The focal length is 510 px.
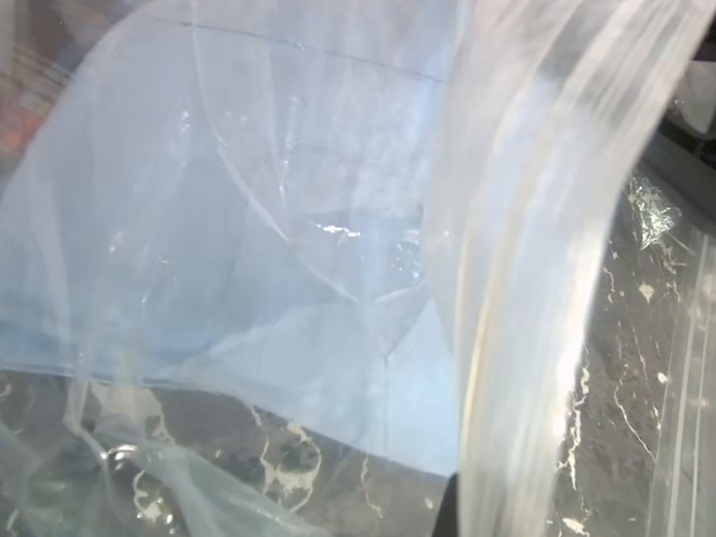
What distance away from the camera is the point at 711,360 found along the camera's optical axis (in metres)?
0.290

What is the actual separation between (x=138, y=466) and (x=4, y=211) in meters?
0.120

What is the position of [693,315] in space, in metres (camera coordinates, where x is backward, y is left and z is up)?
(-0.297, -0.220, -0.031)

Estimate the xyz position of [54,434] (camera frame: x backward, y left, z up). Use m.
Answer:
(-0.251, 0.119, -0.061)

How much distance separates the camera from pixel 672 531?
0.860 ft

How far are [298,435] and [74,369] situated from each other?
9.7cm

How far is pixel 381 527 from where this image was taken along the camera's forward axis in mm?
249

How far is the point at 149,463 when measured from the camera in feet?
0.820

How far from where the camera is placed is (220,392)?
0.846ft

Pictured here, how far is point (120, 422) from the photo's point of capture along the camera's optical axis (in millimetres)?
253

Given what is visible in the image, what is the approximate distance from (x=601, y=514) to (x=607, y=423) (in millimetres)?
44

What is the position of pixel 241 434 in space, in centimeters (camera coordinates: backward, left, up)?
(-25.5, 4.8, -6.8)

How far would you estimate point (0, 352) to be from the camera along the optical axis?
257 millimetres

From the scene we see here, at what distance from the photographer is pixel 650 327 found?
291 millimetres

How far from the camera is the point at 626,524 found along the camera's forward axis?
0.854 ft
